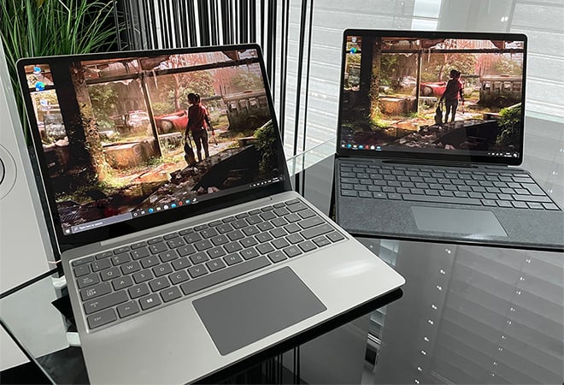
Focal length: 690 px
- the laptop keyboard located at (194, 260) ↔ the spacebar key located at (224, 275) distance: 0.036 m.
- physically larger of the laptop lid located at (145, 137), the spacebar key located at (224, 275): The laptop lid.
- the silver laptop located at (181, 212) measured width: 0.262 m.
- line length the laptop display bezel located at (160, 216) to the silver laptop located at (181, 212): 0.024 m.
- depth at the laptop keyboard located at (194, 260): 0.683 m.
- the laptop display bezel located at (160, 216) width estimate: 0.256 m.
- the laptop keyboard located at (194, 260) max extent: 0.260 m.
